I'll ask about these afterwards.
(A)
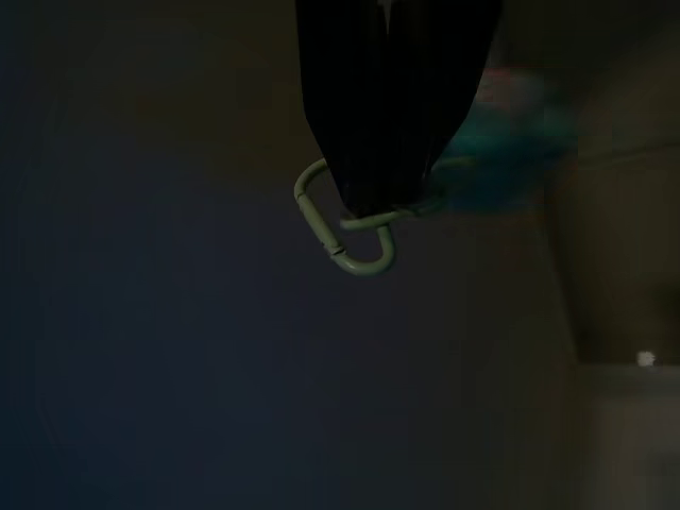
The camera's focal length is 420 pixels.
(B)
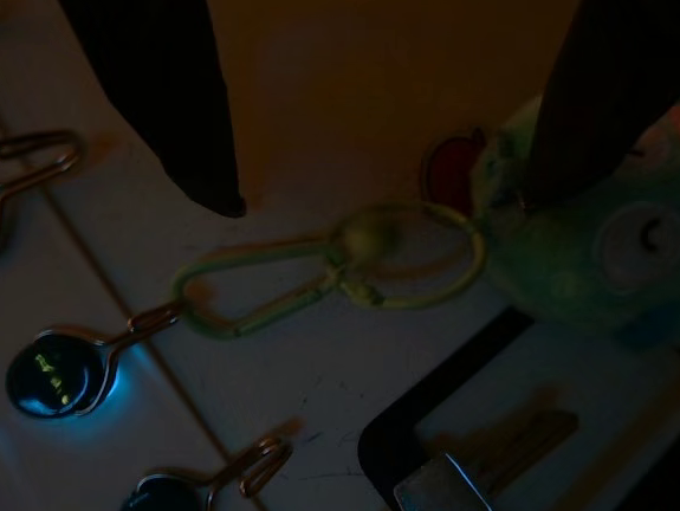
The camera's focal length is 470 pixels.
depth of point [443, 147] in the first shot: 8 centimeters
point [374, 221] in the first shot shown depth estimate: 9 centimeters
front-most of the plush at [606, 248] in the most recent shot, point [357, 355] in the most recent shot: The plush at [606, 248] in the most recent shot
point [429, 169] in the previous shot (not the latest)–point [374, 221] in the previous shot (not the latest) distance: 2 centimeters
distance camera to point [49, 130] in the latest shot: 11 centimeters
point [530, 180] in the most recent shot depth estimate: 9 centimeters
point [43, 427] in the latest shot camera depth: 11 centimeters
